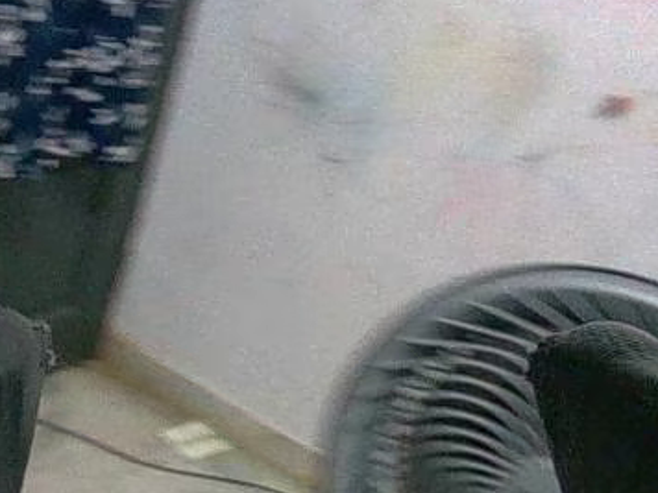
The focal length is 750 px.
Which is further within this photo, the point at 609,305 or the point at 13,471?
the point at 609,305

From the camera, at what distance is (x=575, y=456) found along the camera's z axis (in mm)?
95

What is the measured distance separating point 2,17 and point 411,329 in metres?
0.704

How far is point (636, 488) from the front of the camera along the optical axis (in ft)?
0.264

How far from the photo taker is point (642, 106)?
1.195 metres

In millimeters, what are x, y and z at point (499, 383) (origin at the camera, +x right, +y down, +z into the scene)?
(93, 75, 421)

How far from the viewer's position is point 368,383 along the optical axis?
1.425 ft

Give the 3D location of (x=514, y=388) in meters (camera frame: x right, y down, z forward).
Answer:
(0.100, 0.078, 0.418)

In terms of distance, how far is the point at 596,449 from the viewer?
89mm

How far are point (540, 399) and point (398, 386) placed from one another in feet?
1.094

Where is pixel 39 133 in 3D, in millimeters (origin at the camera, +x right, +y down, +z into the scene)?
(-380, -149, 964)

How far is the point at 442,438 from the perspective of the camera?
1.409ft

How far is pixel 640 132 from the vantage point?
120.0 centimetres

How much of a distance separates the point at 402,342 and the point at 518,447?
0.274 ft

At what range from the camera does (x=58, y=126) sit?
3.361 ft

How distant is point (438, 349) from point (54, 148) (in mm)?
764

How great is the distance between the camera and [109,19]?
3.620ft

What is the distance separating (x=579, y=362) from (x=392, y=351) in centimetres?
33.8

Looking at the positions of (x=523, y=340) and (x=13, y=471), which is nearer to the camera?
(x=13, y=471)

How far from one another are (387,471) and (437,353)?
7.8 cm
